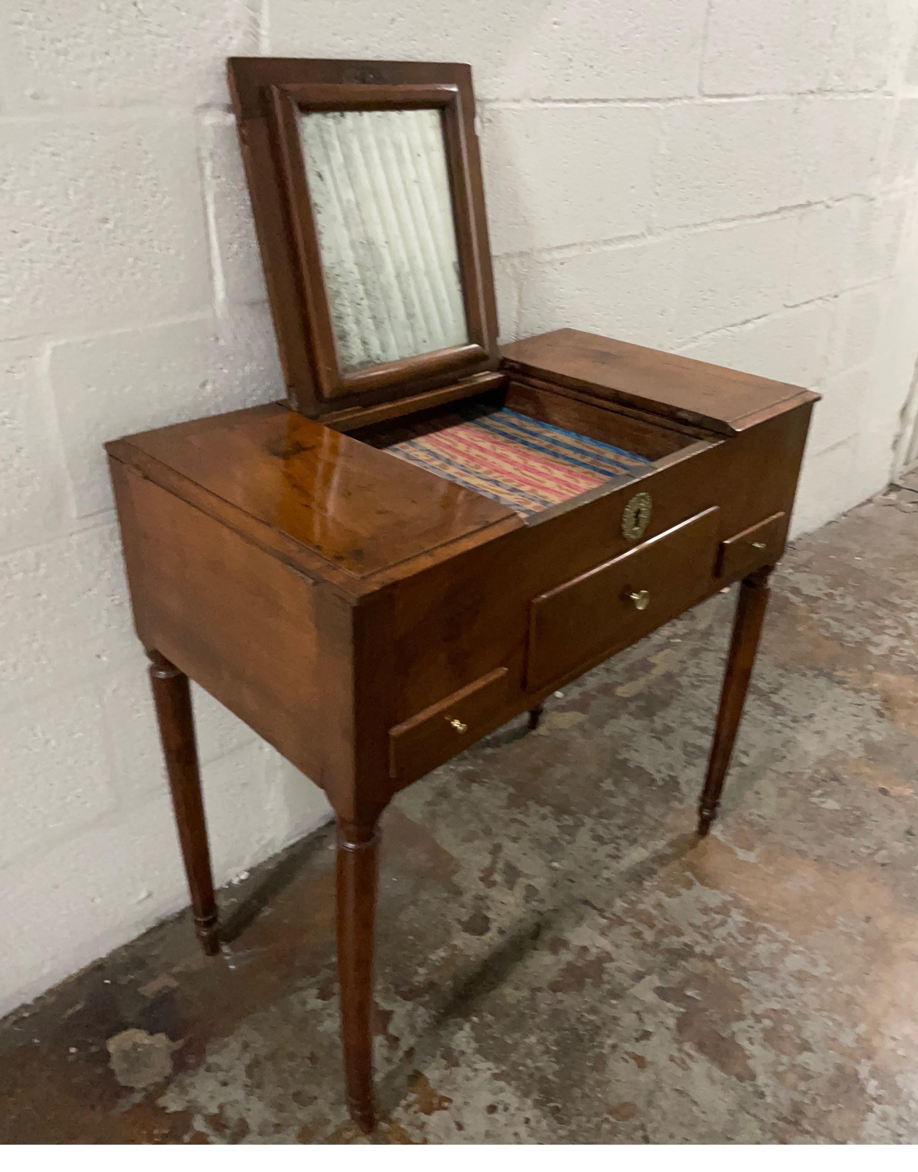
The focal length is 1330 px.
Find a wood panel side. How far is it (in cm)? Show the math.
Pixel: (233, 623)
Edges: (111, 461), (346, 779)
Size in pixels = sqrt((346 - 111)**2 + (779 - 461)**2) = 395 px
Physical size ~ 35.9 cm
Depth = focal length * physical size / size in pixels = 1330 * 35.9 / 395 = 120.9 cm
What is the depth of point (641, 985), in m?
1.558
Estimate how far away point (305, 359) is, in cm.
133.0
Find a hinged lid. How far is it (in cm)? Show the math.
Pixel: (369, 226)
Edges: (334, 61), (401, 395)
Size in pixels = sqrt((401 - 334)**2 + (395 - 61)**2) = 341 px
Physical size ~ 34.9 cm
Depth = focal length * physical size / size in pixels = 1330 * 34.9 / 341 = 136.1 cm
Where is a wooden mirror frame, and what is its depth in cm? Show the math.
Pixel: (299, 233)
Edges: (324, 61), (387, 399)
Size in pixels = sqrt((387 - 324)**2 + (399 - 61)**2) = 344 px
Physical size ~ 34.3 cm
Depth = focal length * physical size / size in pixels = 1330 * 34.3 / 344 = 132.6 cm
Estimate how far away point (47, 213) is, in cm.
122.1
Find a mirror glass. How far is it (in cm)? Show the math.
Pixel: (383, 233)
Edges: (365, 111), (405, 358)
Size in pixels = sqrt((405 - 365)**2 + (358 - 111)**2) = 250 px
Physical size ~ 25.9 cm
Depth = focal length * physical size / size in pixels = 1330 * 25.9 / 250 = 137.8 cm
